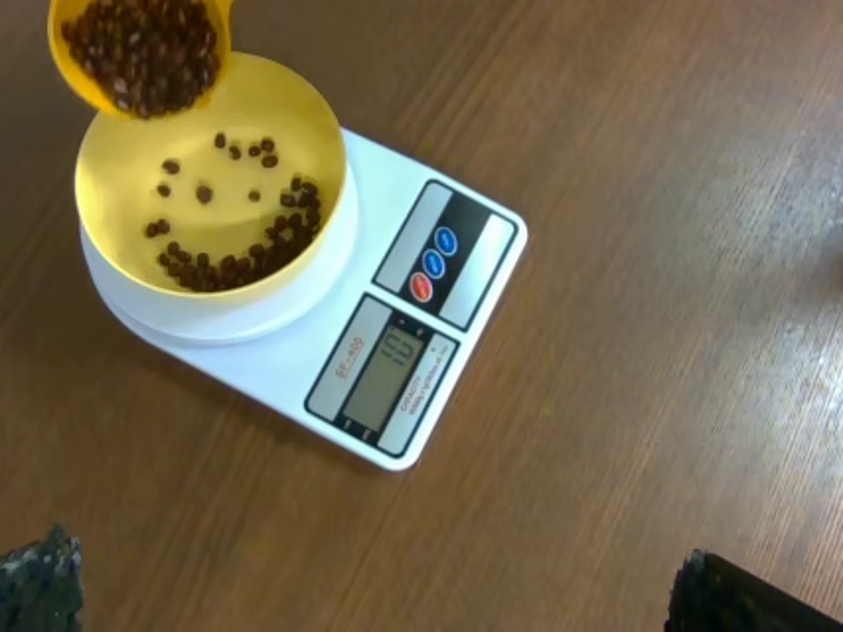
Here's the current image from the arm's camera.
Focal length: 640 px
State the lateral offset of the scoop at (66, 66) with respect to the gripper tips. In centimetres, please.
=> 11.8cm to the left, approximately.
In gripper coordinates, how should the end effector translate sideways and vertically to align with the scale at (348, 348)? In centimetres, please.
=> Move the gripper 1.9cm to the left and 6.7cm down.
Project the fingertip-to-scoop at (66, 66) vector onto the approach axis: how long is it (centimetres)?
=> Around 18.8cm to go.
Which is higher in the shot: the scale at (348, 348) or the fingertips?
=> In the shot, the scale at (348, 348) appears higher than the fingertips.
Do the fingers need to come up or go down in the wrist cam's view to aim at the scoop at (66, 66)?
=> Go up to aim at the scoop at (66, 66).
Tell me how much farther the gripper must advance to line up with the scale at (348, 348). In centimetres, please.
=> Looks like 22.2cm.
